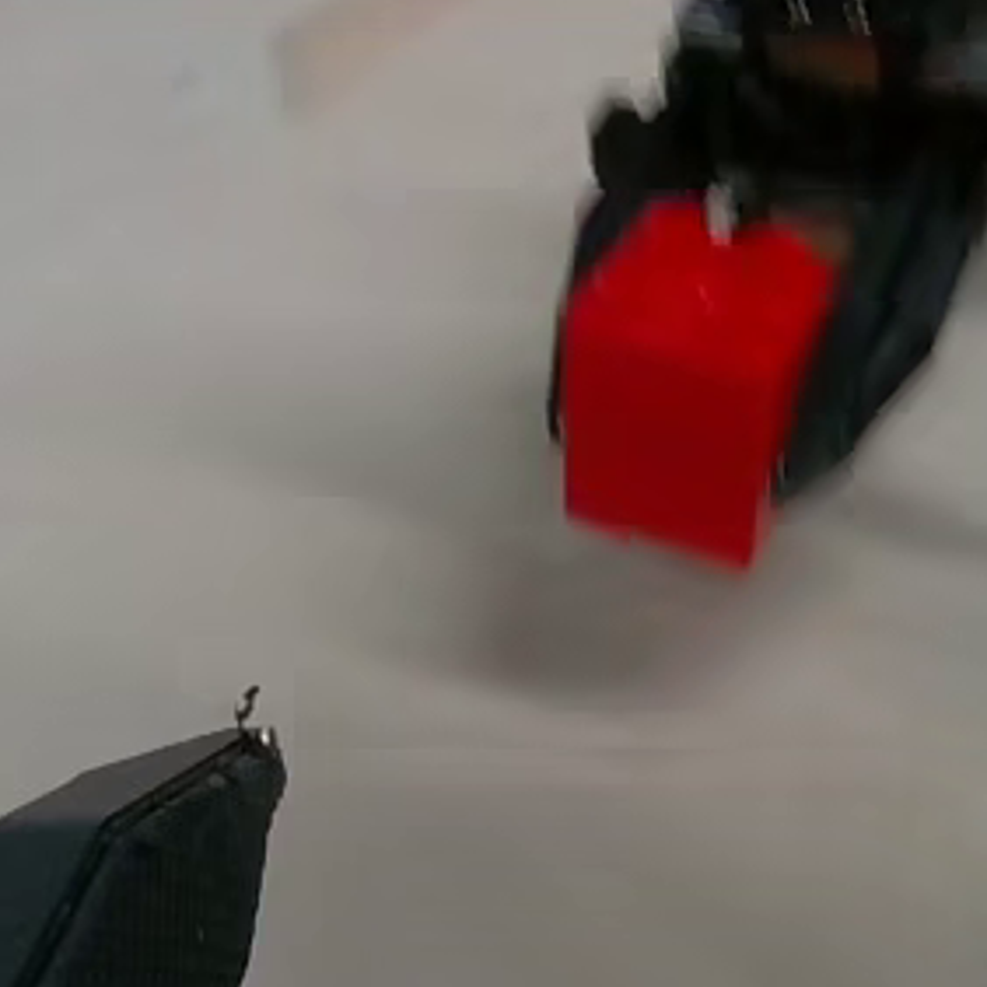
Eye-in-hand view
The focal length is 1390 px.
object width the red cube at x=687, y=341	0.03m
